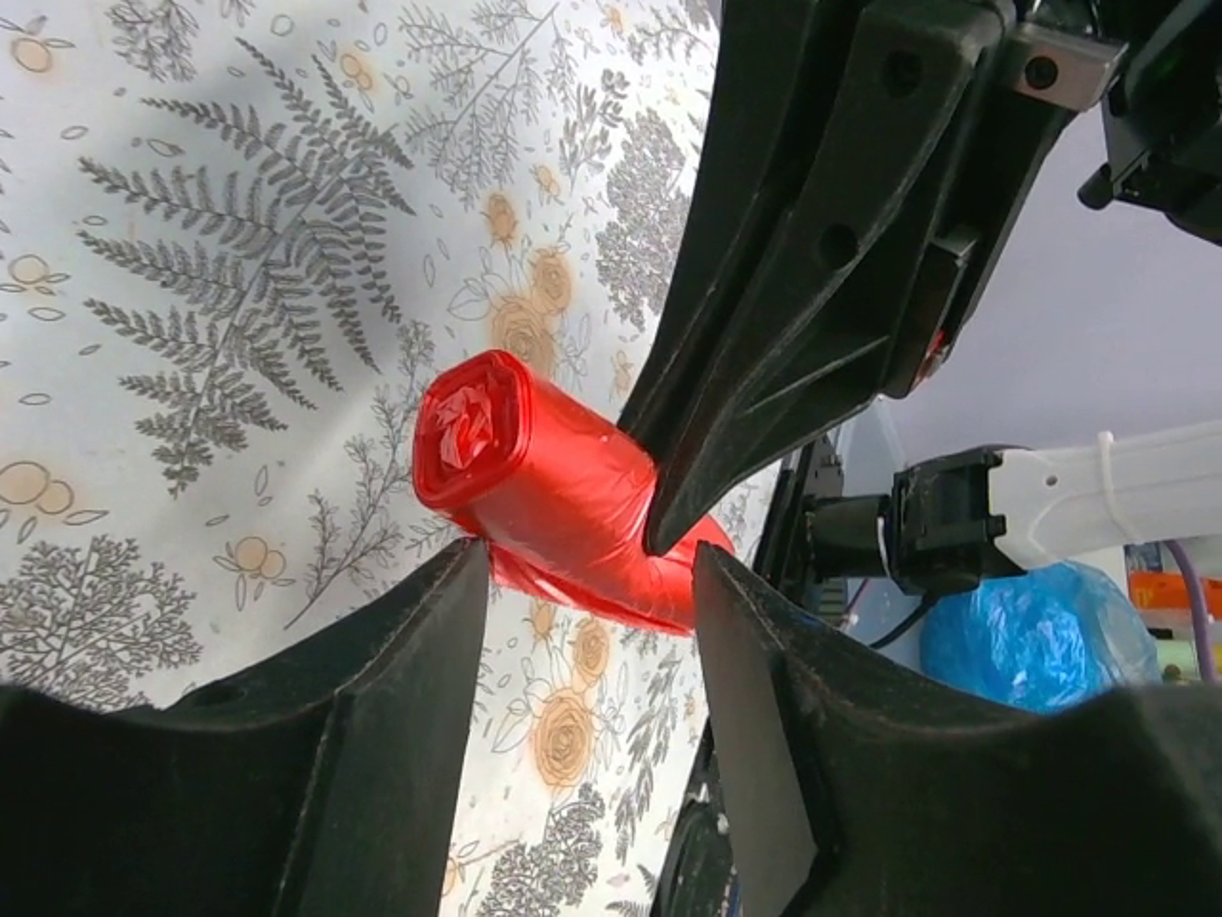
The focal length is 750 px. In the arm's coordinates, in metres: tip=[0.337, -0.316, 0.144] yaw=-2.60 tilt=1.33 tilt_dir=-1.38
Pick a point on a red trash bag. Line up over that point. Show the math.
Red trash bag: pixel (516, 459)
Spot straight below the gripper: (546, 560)
Gap right in the image ≈ -0.026 m
Gap up in the image ≈ 0.013 m
Image right, in the arm's axes = (cos(yaw), sin(yaw)) = (cos(-2.60), sin(-2.60)) = (-0.857, -0.516)
Image up, in the arm's axes = (-sin(yaw), cos(yaw)) = (0.516, -0.857)
Move = gap right · image right + gap up · image up = -0.026 · (-0.857, -0.516) + 0.013 · (0.516, -0.857) = (0.029, 0.002) m
Goal = tip + move = (0.337, -0.316) + (0.029, 0.002) = (0.366, -0.314) m
Distance to move = √(0.029² + 0.002²) = 0.029 m
Lined up before moving (within 0.02 m)? 0.029 ≥ 0.02, so no
